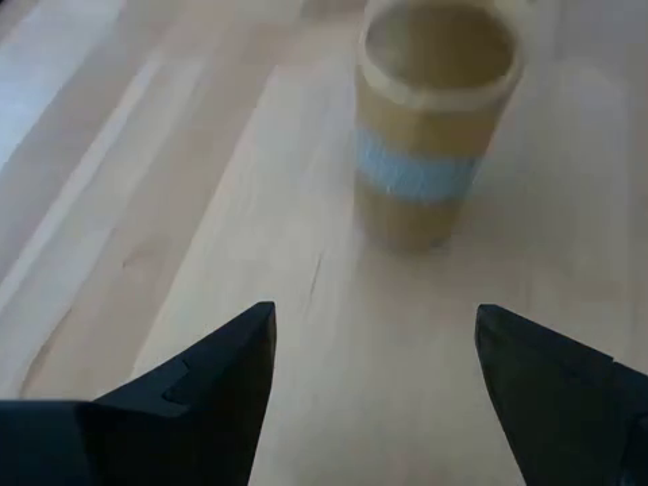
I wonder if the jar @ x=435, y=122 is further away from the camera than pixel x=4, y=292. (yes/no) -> No.
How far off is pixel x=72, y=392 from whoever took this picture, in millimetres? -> Roughly 216 millimetres.
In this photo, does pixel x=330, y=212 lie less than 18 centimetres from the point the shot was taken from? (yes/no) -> No.
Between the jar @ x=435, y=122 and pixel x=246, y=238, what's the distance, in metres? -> Roughly 0.130 metres.
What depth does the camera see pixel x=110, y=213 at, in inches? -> Roughly 10.3 inches.
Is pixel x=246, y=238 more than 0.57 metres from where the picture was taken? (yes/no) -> No.
